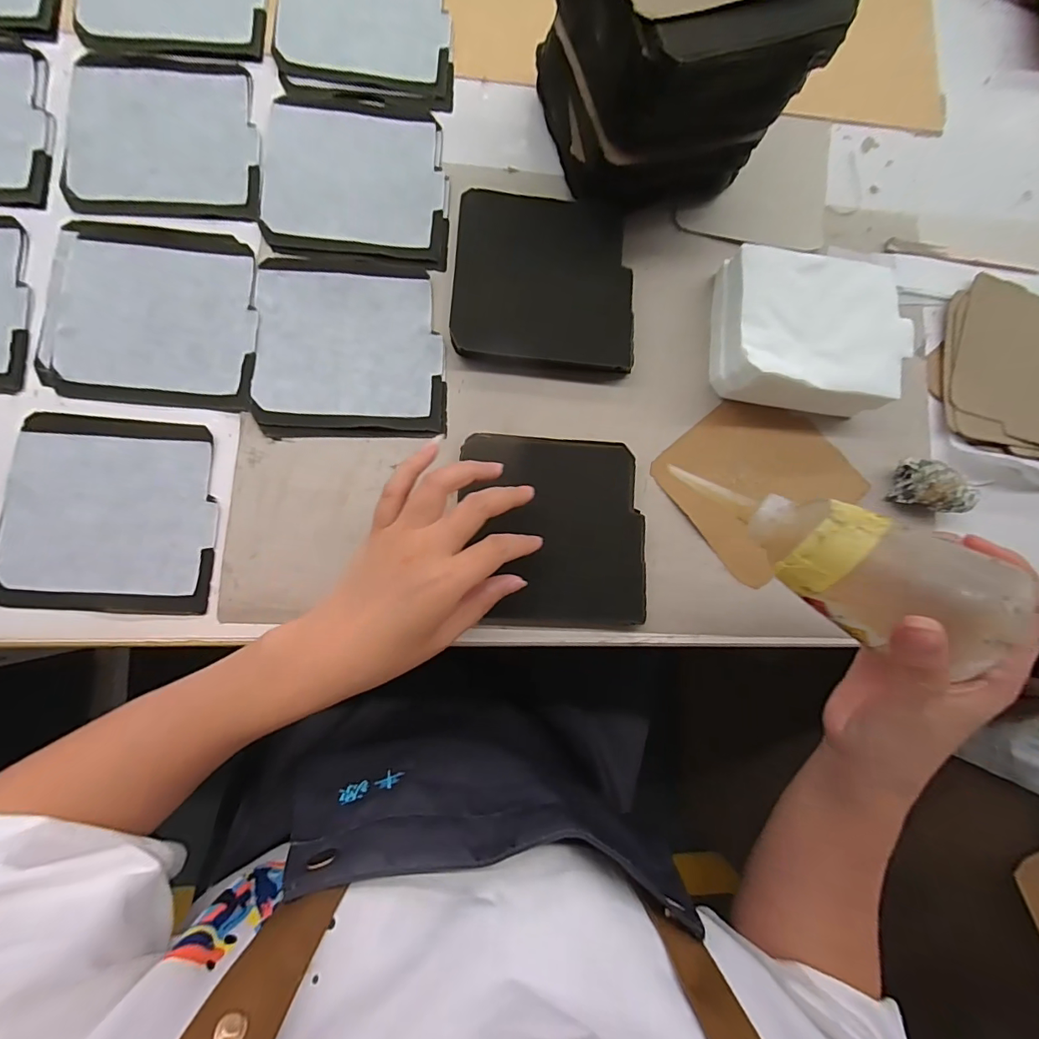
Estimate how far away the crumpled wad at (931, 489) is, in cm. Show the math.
Edge pixels: (890, 479), (977, 497)
Physical size: about 6.9 cm
Apparent size = sqrt((977 - 890)^2 + (497 - 479)^2) = 89 px
Focal length: about 470 px
Depth = focal length * physical size / apparent size = 470 * 6.9 / 89 = 36.4 cm
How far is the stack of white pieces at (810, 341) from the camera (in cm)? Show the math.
Edge pixels: (709, 331), (912, 331)
Physical size: about 15.7 cm
Apparent size = 912 - 709 = 203 px
Depth = focal length * physical size / apparent size = 470 * 15.7 / 203 = 36.3 cm
